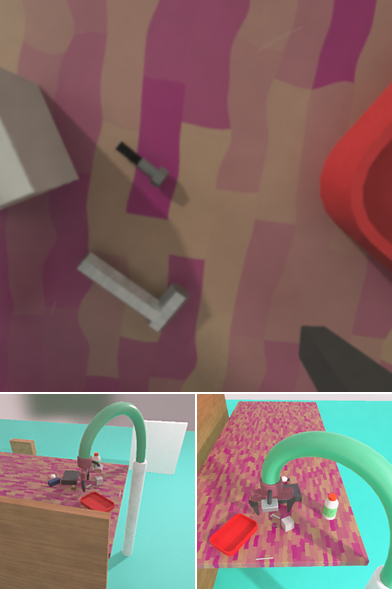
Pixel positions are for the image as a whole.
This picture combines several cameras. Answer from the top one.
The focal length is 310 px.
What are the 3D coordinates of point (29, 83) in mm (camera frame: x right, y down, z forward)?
(-54, -37, 97)

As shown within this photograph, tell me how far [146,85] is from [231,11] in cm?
3.7

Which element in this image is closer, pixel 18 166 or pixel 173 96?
pixel 18 166

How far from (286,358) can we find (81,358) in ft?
0.267

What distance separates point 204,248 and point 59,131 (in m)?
0.067

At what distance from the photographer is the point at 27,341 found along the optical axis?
0.388 feet

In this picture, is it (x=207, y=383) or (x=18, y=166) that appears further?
(x=207, y=383)

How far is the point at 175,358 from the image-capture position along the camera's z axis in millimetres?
123

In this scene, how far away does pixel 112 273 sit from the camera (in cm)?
11.0

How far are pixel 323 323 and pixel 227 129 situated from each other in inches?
3.30

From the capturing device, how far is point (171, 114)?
0.355ft

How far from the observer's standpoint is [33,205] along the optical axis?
0.361 ft

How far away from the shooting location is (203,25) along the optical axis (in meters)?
0.104

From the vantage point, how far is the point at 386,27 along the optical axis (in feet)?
0.355

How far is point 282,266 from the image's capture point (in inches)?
4.70

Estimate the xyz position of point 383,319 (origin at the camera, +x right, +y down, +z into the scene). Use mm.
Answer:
(72, 48, 125)
